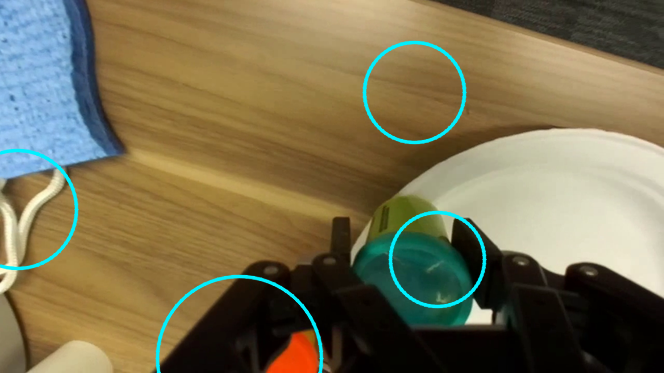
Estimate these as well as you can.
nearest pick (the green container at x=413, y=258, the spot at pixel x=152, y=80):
green container at x=413, y=258
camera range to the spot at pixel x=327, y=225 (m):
0.23
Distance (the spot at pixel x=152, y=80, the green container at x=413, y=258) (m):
0.17
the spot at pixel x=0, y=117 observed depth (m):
0.20
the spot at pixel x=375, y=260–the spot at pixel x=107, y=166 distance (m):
0.18
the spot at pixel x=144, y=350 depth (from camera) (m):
0.28
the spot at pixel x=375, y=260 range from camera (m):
0.15
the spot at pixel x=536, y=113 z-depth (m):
0.20
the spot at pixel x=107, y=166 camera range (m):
0.24
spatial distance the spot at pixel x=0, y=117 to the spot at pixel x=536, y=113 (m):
0.28
